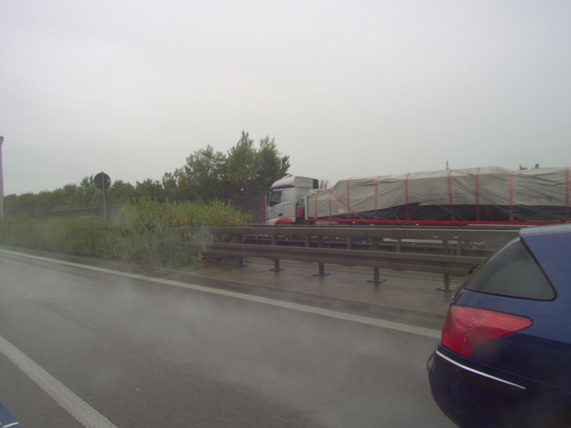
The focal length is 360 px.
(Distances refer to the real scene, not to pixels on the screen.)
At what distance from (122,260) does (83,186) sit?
73.3 m

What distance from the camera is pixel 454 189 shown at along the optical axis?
14.2 metres

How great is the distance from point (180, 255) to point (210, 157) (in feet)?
115

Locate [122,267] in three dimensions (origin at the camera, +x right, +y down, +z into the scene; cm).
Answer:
(-540, 172, 1182)

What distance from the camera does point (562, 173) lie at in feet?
40.5

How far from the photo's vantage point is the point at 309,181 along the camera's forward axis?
18836mm

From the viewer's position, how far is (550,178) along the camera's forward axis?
12.4m

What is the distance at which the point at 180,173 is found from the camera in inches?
2194

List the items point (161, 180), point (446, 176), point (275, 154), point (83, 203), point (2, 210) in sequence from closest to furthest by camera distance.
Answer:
point (446, 176)
point (2, 210)
point (275, 154)
point (161, 180)
point (83, 203)

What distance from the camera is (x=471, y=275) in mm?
2025

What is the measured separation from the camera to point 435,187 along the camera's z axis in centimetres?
1480

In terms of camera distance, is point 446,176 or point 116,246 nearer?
point 116,246

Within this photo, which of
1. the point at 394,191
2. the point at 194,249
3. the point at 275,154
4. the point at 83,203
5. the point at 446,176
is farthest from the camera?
the point at 83,203

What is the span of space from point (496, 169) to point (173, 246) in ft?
38.1

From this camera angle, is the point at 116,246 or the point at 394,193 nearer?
the point at 116,246

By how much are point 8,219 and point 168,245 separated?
798 inches

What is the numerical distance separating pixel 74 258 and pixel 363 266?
12.5 m

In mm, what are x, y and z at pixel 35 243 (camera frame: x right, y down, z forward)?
(-12557, 1431, 17723)

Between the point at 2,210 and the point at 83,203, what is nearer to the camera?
the point at 2,210

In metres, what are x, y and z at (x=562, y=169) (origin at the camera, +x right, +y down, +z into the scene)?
(9.11, -1.45, 12.41)

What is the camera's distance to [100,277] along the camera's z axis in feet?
42.4

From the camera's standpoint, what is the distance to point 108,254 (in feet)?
42.0

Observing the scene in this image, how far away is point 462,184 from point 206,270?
32.9 ft
